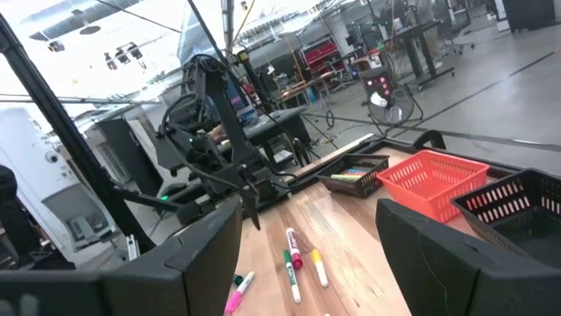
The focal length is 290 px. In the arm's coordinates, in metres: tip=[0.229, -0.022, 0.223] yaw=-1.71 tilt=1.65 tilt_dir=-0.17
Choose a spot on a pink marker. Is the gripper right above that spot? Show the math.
Pink marker: pixel (234, 301)
Going straight down, the gripper lands: below the image
Error right in the image ≈ -0.197 m
Error up in the image ≈ 0.289 m
Image right, in the arm's axes = (cos(yaw), sin(yaw)) = (cos(-1.71), sin(-1.71)) = (-0.139, -0.990)
Image up, in the arm's axes = (-sin(yaw), cos(yaw)) = (0.990, -0.139)
Move = error right × image right + error up × image up = -0.197 × (-0.139, -0.990) + 0.289 × (0.990, -0.139) = (0.313, 0.155) m
Target = tip + move = (0.229, -0.022) + (0.313, 0.155) = (0.542, 0.133) m
Distance to move = √(0.313² + 0.155²) = 0.349 m
Lined up (within 0.02 m)? 0.349 ≥ 0.02, so no
